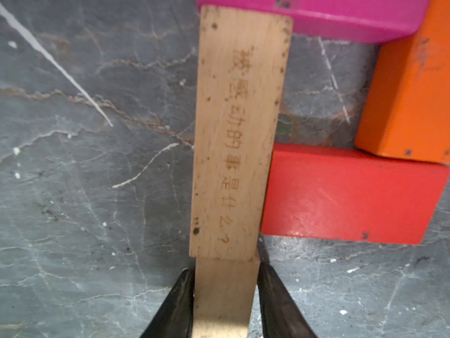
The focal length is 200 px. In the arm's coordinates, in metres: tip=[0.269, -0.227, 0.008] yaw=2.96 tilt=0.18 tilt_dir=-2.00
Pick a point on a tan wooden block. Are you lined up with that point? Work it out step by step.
Tan wooden block: pixel (225, 304)
Where the gripper would land: (227, 282)
Gap right in the picture: about -0.002 m
Gap up in the picture: about 0.003 m
Picture right, in the arm's axes = (cos(yaw), sin(yaw)) = (cos(2.96), sin(2.96)) = (-0.984, 0.181)
Picture up, in the arm's axes = (-sin(yaw), cos(yaw)) = (-0.181, -0.984)
Move = gap right * picture right + gap up * picture up = -0.002 * (-0.984, 0.181) + 0.003 * (-0.181, -0.984) = (0.001, -0.003) m
Goal = tip + move = (0.269, -0.227) + (0.001, -0.003) = (0.270, -0.230) m
Length of the move = sqrt(0.001^2 + (-0.003)^2) = 0.003 m
Lined up (within 0.02 m)? 0.003 < 0.02, so yes
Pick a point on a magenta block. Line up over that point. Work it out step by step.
Magenta block: pixel (327, 18)
Where the gripper would land: (227, 282)
Gap right in the picture: about 0.026 m
Gap up in the picture: about 0.095 m
Picture right, in the arm's axes = (cos(yaw), sin(yaw)) = (cos(2.96), sin(2.96)) = (-0.984, 0.181)
Picture up, in the arm's axes = (-sin(yaw), cos(yaw)) = (-0.181, -0.984)
Move = gap right * picture right + gap up * picture up = 0.026 * (-0.984, 0.181) + 0.095 * (-0.181, -0.984) = (-0.043, -0.089) m
Goal = tip + move = (0.269, -0.227) + (-0.043, -0.089) = (0.226, -0.316) m
Length of the move = sqrt((-0.043)^2 + (-0.089)^2) = 0.099 m
Lined up before the move (within 0.02 m)? 0.099 >= 0.02, so no
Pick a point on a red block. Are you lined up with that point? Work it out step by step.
Red block: pixel (349, 194)
Where the gripper would land: (227, 282)
Gap right in the picture: about 0.041 m
Gap up in the picture: about 0.048 m
Picture right, in the arm's axes = (cos(yaw), sin(yaw)) = (cos(2.96), sin(2.96)) = (-0.984, 0.181)
Picture up, in the arm's axes = (-sin(yaw), cos(yaw)) = (-0.181, -0.984)
Move = gap right * picture right + gap up * picture up = 0.041 * (-0.984, 0.181) + 0.048 * (-0.181, -0.984) = (-0.049, -0.040) m
Goal = tip + move = (0.269, -0.227) + (-0.049, -0.040) = (0.220, -0.267) m
Length of the move = sqrt((-0.049)^2 + (-0.040)^2) = 0.063 m
Lined up (within 0.02 m)? 0.063 >= 0.02, so no
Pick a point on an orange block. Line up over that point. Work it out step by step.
Orange block: pixel (435, 83)
Where the gripper would land: (227, 282)
Gap right in the picture: about 0.059 m
Gap up in the picture: about 0.081 m
Picture right, in the arm's axes = (cos(yaw), sin(yaw)) = (cos(2.96), sin(2.96)) = (-0.984, 0.181)
Picture up, in the arm's axes = (-sin(yaw), cos(yaw)) = (-0.181, -0.984)
Move = gap right * picture right + gap up * picture up = 0.059 * (-0.984, 0.181) + 0.081 * (-0.181, -0.984) = (-0.073, -0.069) m
Goal = tip + move = (0.269, -0.227) + (-0.073, -0.069) = (0.196, -0.296) m
Length of the move = sqrt((-0.073)^2 + (-0.069)^2) = 0.100 m
Lined up before the move (within 0.02 m)? 0.100 >= 0.02, so no
